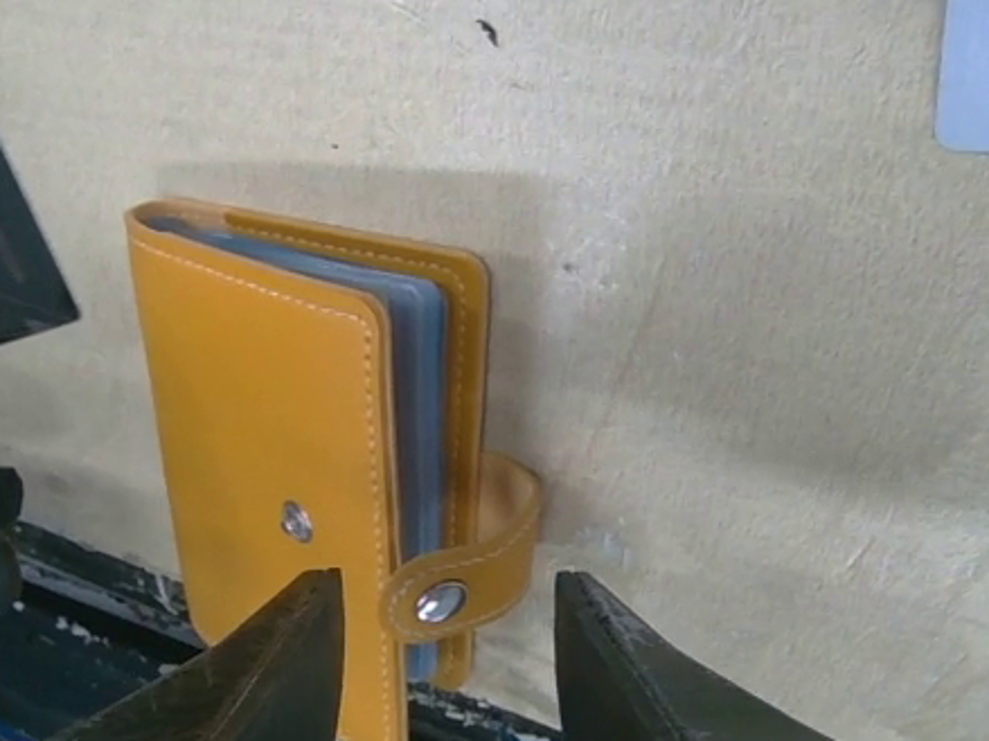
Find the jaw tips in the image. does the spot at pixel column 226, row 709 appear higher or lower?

lower

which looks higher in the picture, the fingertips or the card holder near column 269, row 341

the card holder near column 269, row 341

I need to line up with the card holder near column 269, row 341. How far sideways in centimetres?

left: 3.1

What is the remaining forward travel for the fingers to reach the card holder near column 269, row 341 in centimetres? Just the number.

4.5

